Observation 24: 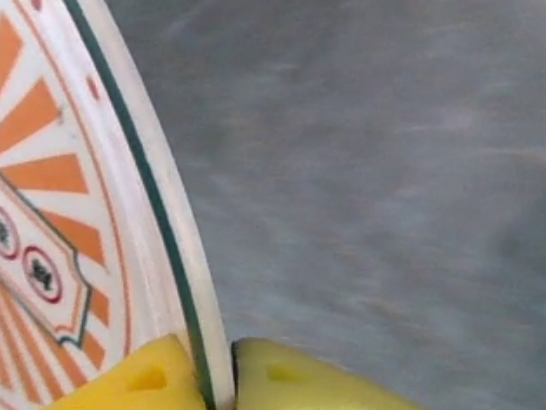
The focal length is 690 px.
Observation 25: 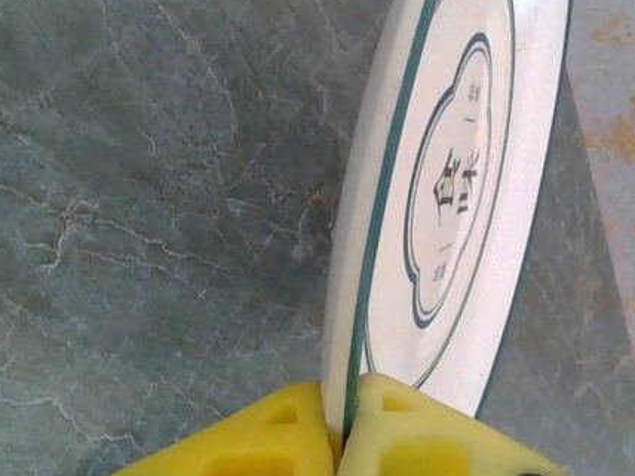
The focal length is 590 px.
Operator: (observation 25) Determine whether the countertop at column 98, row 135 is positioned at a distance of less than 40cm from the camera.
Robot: Yes
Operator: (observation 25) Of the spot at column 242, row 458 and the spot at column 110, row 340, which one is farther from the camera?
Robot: The spot at column 110, row 340
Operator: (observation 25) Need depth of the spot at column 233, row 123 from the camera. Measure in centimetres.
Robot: 19.5cm
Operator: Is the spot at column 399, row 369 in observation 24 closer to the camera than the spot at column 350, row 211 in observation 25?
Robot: No
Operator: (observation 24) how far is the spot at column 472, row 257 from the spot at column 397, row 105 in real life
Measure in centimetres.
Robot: 5.3cm
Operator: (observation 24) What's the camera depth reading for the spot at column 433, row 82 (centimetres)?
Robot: 18.4cm
